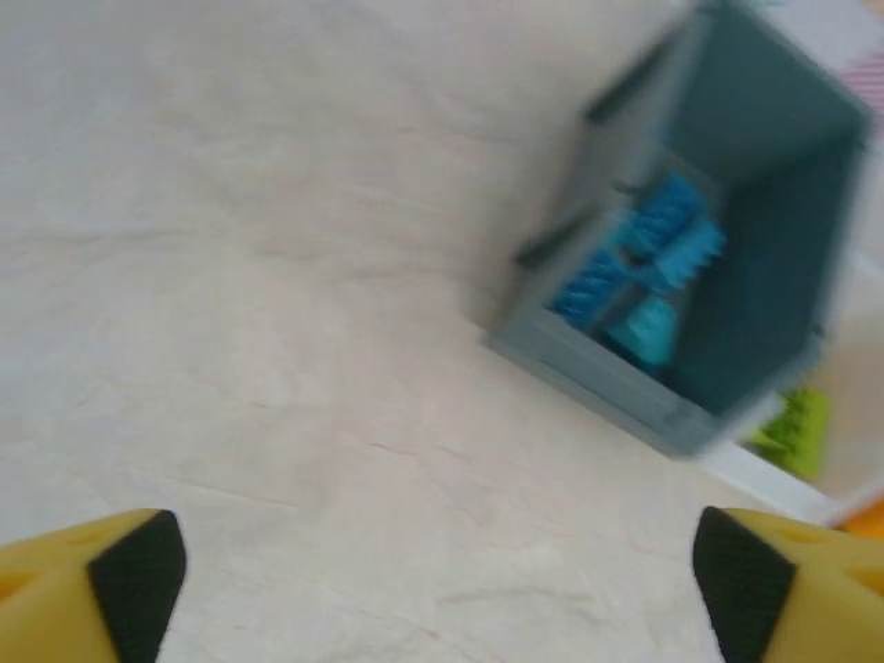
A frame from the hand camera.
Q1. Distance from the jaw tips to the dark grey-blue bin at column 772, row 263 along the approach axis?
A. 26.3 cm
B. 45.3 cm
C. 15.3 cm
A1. A

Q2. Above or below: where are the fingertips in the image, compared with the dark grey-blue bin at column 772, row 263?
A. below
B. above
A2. A

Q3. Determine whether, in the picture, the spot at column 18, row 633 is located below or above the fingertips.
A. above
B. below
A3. B

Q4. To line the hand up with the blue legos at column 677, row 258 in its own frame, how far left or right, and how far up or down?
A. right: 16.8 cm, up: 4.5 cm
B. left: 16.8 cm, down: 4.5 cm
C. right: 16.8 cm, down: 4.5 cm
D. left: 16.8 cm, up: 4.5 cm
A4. C

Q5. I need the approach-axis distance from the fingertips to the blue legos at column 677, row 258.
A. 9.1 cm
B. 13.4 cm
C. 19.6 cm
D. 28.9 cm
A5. D

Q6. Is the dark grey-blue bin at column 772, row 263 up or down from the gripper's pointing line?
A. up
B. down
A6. B

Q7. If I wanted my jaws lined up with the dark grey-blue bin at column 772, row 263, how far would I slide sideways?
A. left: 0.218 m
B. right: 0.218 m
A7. B

